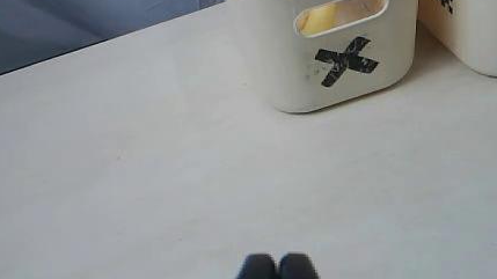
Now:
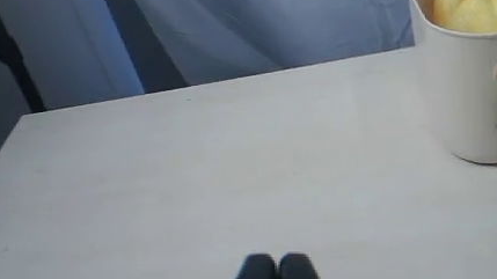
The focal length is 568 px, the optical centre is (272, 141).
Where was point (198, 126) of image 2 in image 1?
[7, 123]
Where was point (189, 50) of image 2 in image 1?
out of view
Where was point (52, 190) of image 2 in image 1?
out of view
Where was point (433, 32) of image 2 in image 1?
out of view
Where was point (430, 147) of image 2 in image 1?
[254, 105]
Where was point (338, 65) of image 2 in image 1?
[153, 31]
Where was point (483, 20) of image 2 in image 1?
out of view
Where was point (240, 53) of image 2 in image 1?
[49, 29]
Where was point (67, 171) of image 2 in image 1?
out of view
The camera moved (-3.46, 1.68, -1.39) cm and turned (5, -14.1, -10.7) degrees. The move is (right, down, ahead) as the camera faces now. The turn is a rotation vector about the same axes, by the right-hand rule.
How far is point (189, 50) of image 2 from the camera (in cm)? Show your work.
Match in image 1: out of view, so can't triangulate
Depth ≈ 103.1 cm
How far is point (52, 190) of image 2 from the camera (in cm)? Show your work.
Match in image 1: out of view, so can't triangulate
Depth ≈ 64.4 cm
